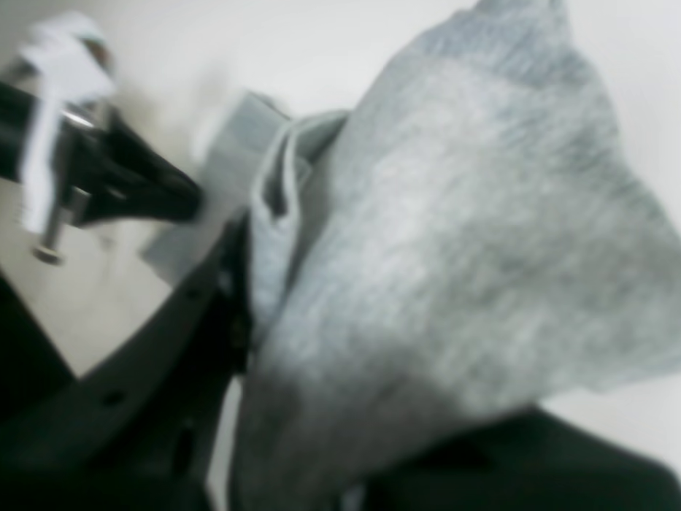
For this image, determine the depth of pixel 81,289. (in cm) That's 31.3 cm.
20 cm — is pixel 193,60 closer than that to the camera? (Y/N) N
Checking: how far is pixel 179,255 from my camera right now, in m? It's about 0.296 m away.
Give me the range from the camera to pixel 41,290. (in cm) Looks like 32.6 cm.
